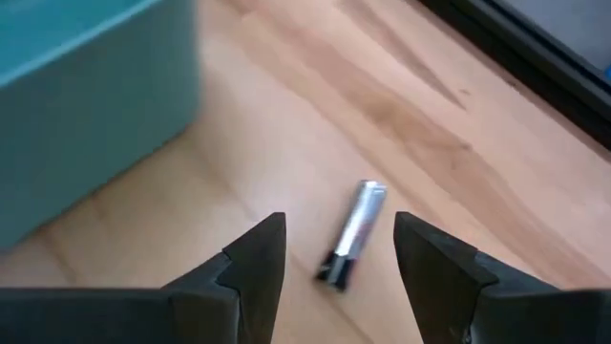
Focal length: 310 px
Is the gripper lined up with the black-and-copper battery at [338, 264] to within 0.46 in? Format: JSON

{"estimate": false}

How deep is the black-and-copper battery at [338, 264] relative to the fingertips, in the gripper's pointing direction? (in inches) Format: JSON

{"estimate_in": 0.6}

